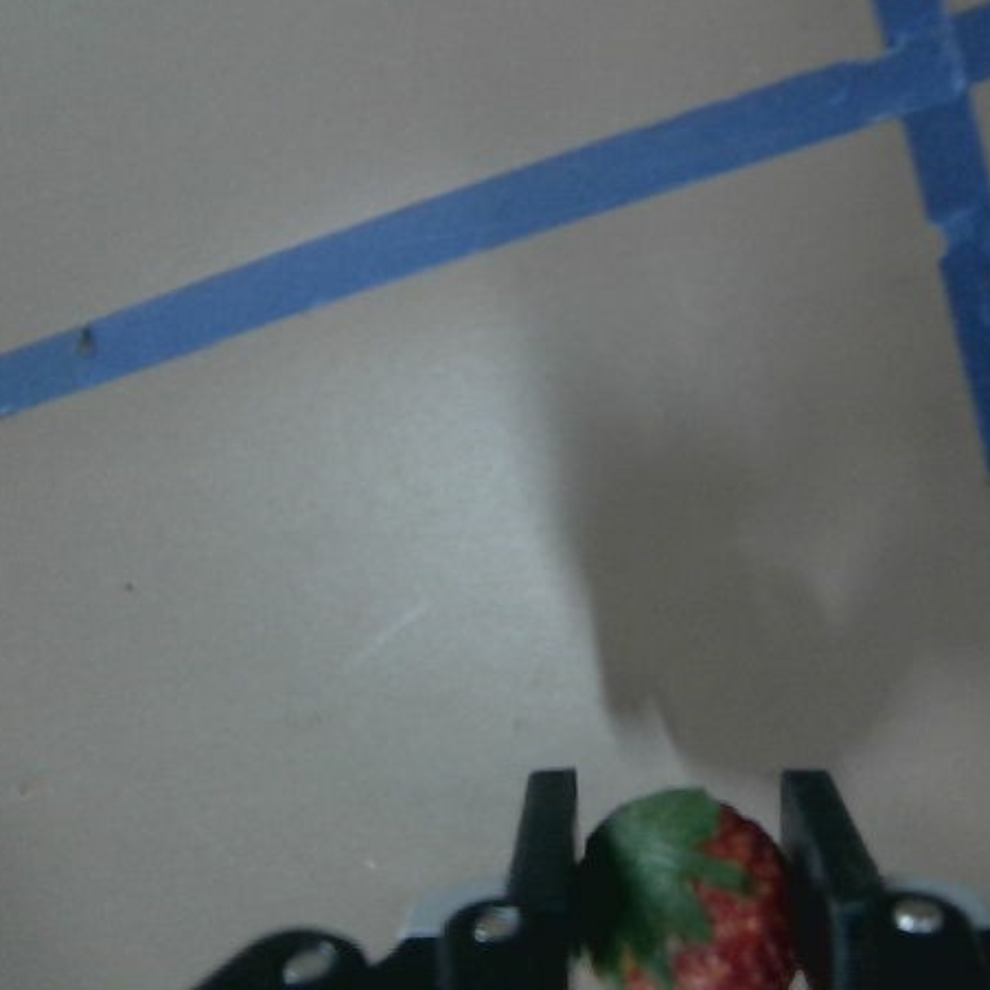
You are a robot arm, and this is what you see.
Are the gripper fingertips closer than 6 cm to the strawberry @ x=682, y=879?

Yes.

